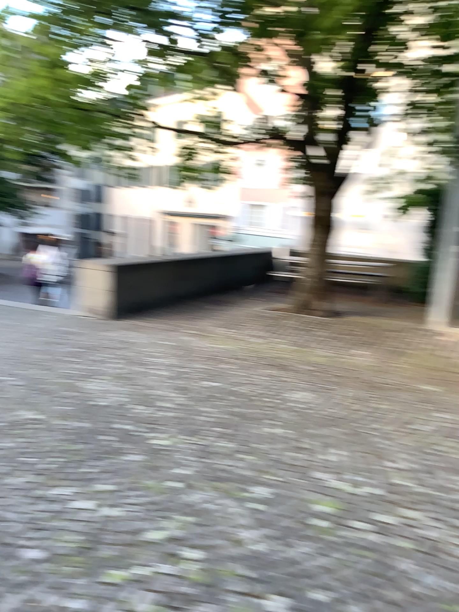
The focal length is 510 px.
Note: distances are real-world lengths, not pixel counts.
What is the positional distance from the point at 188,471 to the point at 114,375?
2.12 meters

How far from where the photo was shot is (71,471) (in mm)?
2740

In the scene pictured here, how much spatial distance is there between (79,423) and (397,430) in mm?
2165

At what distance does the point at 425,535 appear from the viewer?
7.17ft

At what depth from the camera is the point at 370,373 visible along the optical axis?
4922 millimetres

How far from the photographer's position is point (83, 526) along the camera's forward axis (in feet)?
7.25

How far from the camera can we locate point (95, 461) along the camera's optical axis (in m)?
2.87

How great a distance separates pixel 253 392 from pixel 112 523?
2.16 m

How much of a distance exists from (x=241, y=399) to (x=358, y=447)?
117cm

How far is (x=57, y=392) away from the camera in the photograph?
415cm

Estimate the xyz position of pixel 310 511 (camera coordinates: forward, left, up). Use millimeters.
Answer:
(2361, -383, -989)

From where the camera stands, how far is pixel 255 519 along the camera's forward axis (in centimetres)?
229

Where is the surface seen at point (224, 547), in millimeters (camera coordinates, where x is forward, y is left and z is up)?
(2070, 16, -1014)

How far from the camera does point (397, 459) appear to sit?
2965mm

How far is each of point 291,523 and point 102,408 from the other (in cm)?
195

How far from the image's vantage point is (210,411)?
3.78 m

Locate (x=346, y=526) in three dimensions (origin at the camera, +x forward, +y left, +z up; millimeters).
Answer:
(2246, -523, -1005)
